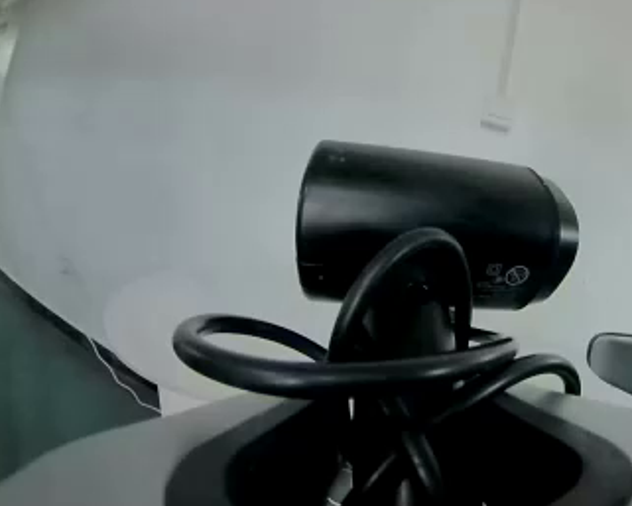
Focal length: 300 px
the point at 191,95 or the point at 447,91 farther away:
the point at 191,95
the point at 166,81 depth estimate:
98.7 centimeters
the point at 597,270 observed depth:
65.1 centimeters
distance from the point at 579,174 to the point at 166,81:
142.3 centimeters
